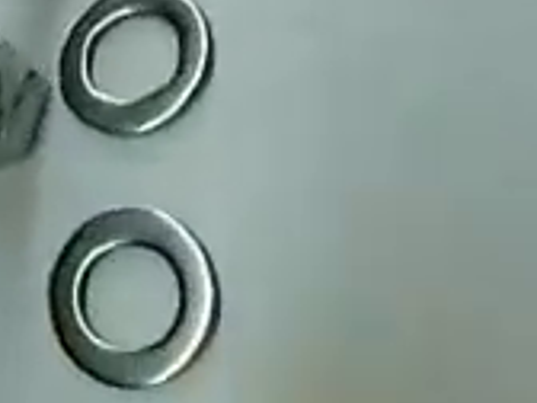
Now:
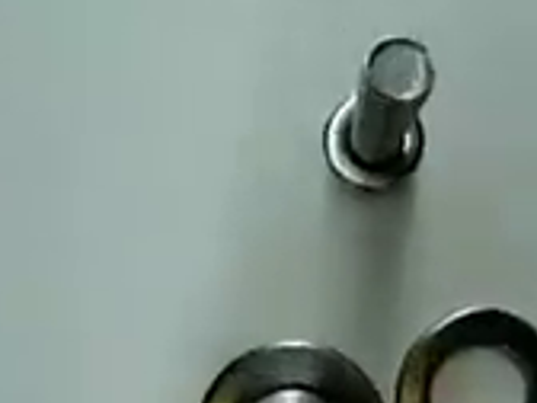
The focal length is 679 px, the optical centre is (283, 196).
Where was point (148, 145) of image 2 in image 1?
out of view
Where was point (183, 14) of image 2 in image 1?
out of view
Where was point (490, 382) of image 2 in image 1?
[154, 55]
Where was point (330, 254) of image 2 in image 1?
out of view
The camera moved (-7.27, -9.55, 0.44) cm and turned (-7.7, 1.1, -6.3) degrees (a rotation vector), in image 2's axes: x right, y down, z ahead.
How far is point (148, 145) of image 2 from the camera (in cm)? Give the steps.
Same point in image 1: out of view, so can't triangulate
Depth ≈ 15.0 cm
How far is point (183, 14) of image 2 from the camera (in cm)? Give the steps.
Same point in image 1: out of view, so can't triangulate
Depth ≈ 15.3 cm
